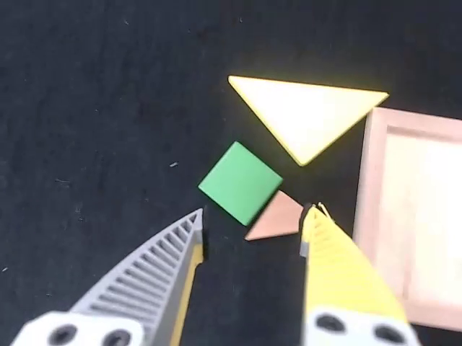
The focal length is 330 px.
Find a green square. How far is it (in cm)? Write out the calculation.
Location: (240, 182)
Endpoints: (216, 163), (265, 203)
Span in the image = sqrt((265 - 216)^2 + (203 - 163)^2) = 63 px
Actual span: about 3.6 cm
Depth = focal length * actual span / span in the image = 330 * 3.6 / 63 = 18.9 cm
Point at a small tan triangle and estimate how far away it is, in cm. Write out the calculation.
Location: (278, 218)
Endpoints: (261, 213), (289, 234)
Span in the image = sqrt((289 - 261)^2 + (234 - 213)^2) = 35 px
Actual span: about 2.0 cm
Depth = focal length * actual span / span in the image = 330 * 2.0 / 35 = 18.9 cm
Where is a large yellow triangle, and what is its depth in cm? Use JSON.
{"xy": [307, 116], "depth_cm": 19.2}
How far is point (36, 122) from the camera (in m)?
0.194
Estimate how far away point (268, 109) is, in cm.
19.2
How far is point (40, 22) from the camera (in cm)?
19.8
